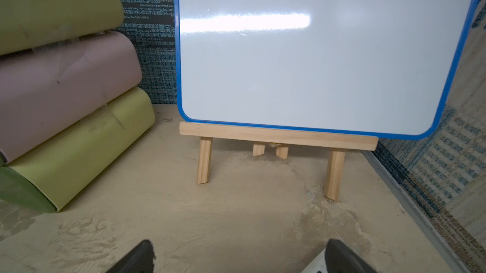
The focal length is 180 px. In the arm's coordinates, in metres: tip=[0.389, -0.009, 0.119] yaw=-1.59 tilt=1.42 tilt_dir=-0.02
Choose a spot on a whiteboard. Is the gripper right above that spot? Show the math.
Whiteboard: at (342, 61)
Going straight down, the gripper lands: below the picture
Error right in the picture ~ 0.106 m
Error up in the picture ~ 0.163 m
Picture right, in the arm's axes = (cos(yaw), sin(yaw)) = (cos(-1.59), sin(-1.59)) = (-0.019, -1.000)
Picture up, in the arm's axes = (-sin(yaw), cos(yaw)) = (1.000, -0.019)
Move = error right * picture right + error up * picture up = 0.106 * (-0.019, -1.000) + 0.163 * (1.000, -0.019) = (0.161, -0.109) m
Target = tip + move = (0.389, -0.009) + (0.161, -0.109) = (0.550, -0.118) m
Distance to move = sqrt(0.161**2 + (-0.109)**2) = 0.194 m
Lined up (within 0.02 m)? 0.194 >= 0.02, so no
